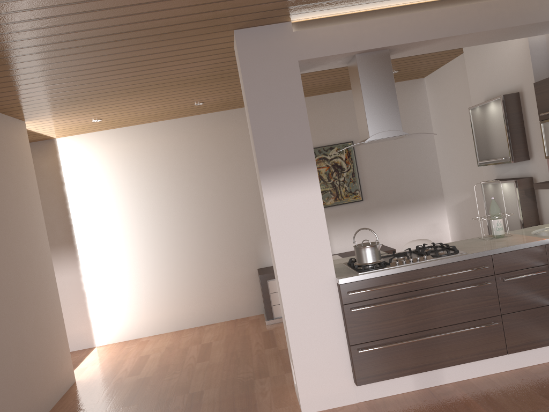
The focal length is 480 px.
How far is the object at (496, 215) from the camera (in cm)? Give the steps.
Edges: (492, 197), (499, 237)
Physical span: about 31.7 cm
Span in pixels = sqrt((499 - 492)^2 + (237 - 197)^2) = 41 px
Depth = focal length * physical span / span in pixels = 480 * 31.7 / 41 = 371.1 cm
